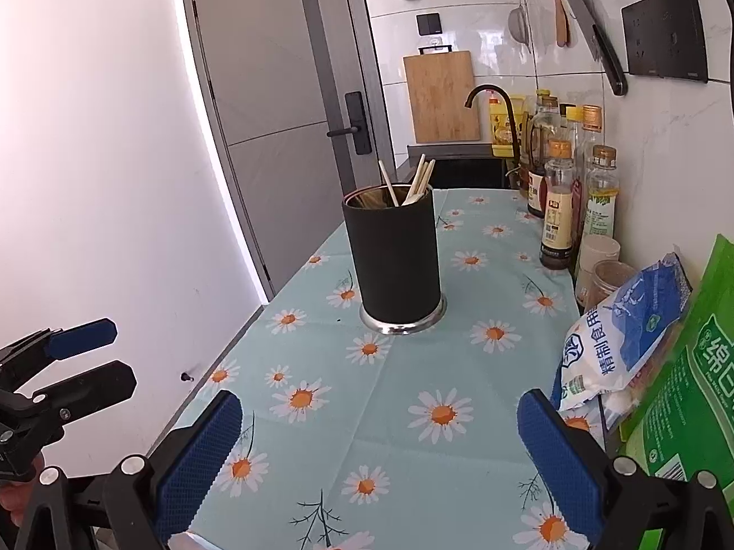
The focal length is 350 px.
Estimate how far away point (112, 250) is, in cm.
112.5
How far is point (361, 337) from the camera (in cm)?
44.1
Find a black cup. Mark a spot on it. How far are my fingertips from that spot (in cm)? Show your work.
Where the fingertips would meet: pixel (380, 394), depth: about 12.9 cm
Black cup: pixel (392, 242), depth: about 37.3 cm
Forward = object depth - fingertip depth = 37.3 - 12.9 = 24.4 cm
Right of the fingertips: about 1.4 cm
Down from the fingertips: about -9.9 cm
Distance = sqrt(forward^2 + right^2 + down^2) = sqrt(24.4^2 + 1.4^2 + (-9.9)^2) = 26.4 cm
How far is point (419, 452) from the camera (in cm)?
29.1
